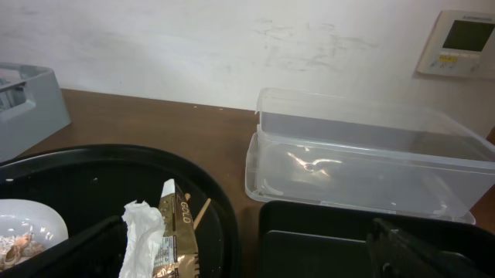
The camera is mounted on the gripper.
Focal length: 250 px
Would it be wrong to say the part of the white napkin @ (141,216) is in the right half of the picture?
yes

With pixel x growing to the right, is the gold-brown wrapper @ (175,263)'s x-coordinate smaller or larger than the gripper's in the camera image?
smaller

